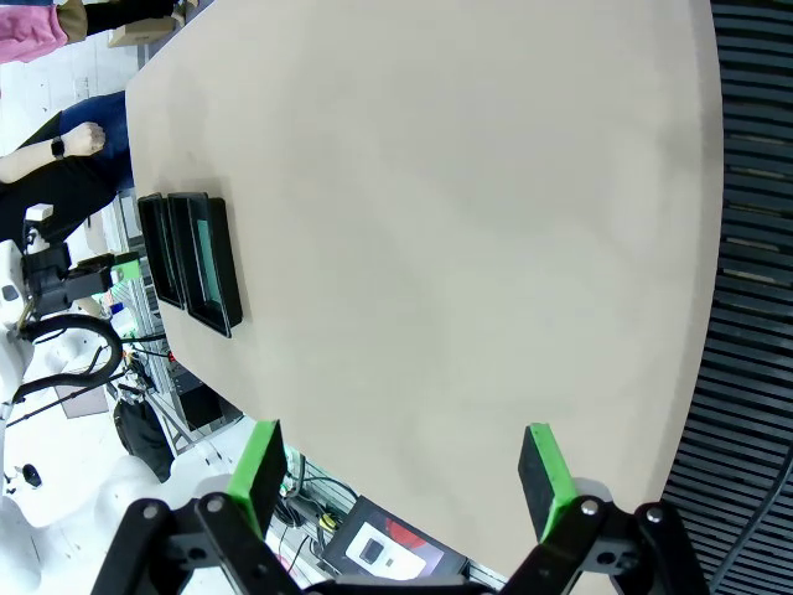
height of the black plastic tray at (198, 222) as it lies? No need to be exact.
Its top is 3 cm up.

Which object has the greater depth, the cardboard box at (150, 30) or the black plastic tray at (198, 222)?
The cardboard box, I'd say.

